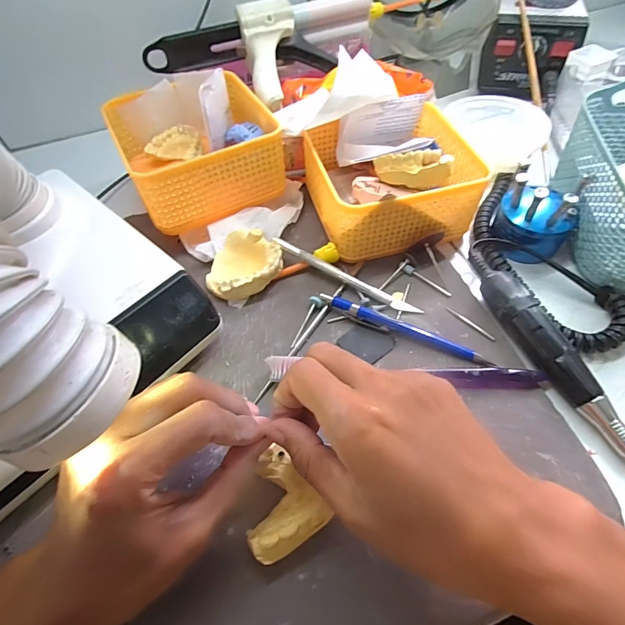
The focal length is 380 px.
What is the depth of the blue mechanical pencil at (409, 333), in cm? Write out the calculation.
Edge pixels: (319, 297), (494, 364)
Actual size parallel to the image plane ≈ 14.2 cm
Size in pixels = sqrt((494 - 319)^2 + (364 - 297)^2) = 187 px
Distance = focal length * actual size / size in pixels = 380 * 14.2 / 187 = 28.9 cm
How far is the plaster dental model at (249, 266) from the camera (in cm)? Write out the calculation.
Edge pixels: (262, 233), (213, 294)
Actual size parallel to the image plane ≈ 6.6 cm
Size in pixels = sqrt((262 - 213)^2 + (294 - 233)^2) = 78 px
Distance = focal length * actual size / size in pixels = 380 * 6.6 / 78 = 32.2 cm
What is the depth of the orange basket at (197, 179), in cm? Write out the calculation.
Edge pixels: (128, 175), (276, 120)
Actual size parallel to the image plane ≈ 14.6 cm
Size in pixels = sqrt((276 - 128)^2 + (175 - 120)^2) = 158 px
Distance = focal length * actual size / size in pixels = 380 * 14.6 / 158 = 35.1 cm
